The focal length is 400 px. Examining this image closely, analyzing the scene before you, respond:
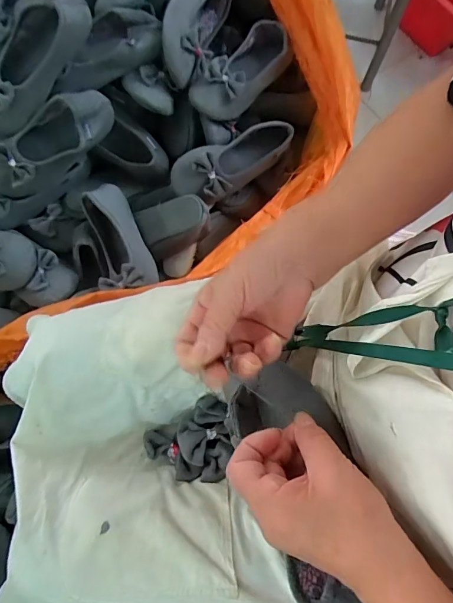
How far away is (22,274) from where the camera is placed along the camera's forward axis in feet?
2.28

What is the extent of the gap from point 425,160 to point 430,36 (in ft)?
3.37

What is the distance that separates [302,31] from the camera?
74.7cm

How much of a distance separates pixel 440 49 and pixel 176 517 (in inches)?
52.39

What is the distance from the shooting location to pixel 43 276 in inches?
27.78

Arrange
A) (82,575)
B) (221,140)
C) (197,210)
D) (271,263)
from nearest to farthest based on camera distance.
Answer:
(271,263), (82,575), (197,210), (221,140)

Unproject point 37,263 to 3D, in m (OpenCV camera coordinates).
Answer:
(-0.330, -0.065, 0.699)

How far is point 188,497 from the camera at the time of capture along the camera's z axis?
37.0 centimetres

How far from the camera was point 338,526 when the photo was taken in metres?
0.23

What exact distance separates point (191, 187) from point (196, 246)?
0.11 meters

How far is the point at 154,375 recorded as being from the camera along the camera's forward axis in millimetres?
390

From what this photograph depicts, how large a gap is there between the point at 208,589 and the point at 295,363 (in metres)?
0.21

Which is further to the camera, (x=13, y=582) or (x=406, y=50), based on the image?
(x=406, y=50)

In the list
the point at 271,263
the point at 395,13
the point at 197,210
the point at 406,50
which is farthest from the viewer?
the point at 406,50

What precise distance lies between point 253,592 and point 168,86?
0.77 meters

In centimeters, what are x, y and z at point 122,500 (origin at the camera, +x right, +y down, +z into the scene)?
(-9.6, 18.4, 36.1)

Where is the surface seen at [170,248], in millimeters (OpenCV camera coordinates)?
(-106, -99, 753)

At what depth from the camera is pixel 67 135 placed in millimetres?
728

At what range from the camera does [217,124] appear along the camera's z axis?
731 mm

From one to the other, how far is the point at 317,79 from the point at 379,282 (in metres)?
0.56

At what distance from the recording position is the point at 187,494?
37.3 cm

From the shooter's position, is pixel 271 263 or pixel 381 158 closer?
pixel 271 263

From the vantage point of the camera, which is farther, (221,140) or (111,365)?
(221,140)
